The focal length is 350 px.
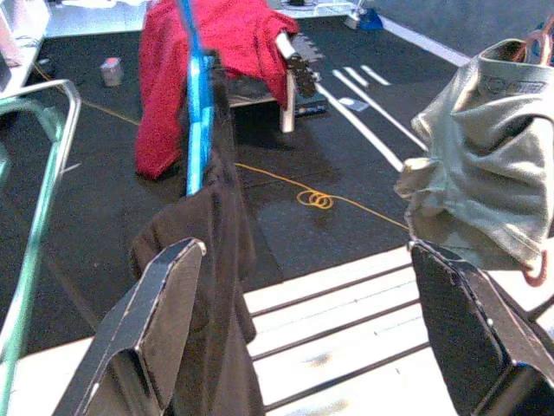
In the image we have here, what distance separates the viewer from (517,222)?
323mm

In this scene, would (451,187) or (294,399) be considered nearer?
(451,187)

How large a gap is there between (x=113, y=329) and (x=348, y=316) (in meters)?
0.95

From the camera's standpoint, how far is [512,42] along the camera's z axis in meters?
0.32

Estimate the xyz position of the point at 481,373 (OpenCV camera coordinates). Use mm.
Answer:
(41, 34, 72)

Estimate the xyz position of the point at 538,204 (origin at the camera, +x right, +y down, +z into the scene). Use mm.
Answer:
(229, -2, 308)

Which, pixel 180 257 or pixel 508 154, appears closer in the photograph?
pixel 180 257

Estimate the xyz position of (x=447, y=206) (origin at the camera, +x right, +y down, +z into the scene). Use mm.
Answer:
(184, 0, 385)

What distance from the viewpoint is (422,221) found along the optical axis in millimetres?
417

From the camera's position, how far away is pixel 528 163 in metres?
0.31

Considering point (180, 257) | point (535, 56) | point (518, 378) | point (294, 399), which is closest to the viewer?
point (518, 378)

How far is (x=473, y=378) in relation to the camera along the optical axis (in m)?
0.07

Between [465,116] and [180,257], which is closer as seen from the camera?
[180,257]

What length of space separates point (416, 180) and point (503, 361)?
37.8 centimetres

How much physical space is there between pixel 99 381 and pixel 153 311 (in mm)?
15

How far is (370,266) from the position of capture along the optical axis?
3.550 feet

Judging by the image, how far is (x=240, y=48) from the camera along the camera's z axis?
1206 mm

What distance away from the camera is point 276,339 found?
89.2cm

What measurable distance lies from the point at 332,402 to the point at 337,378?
0.181 ft

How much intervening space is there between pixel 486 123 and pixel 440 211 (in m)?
0.10

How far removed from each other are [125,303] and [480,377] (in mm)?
77

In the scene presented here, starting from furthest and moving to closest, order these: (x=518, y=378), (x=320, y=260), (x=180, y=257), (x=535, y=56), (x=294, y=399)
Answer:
(x=320, y=260), (x=294, y=399), (x=535, y=56), (x=180, y=257), (x=518, y=378)

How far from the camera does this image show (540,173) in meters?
0.30
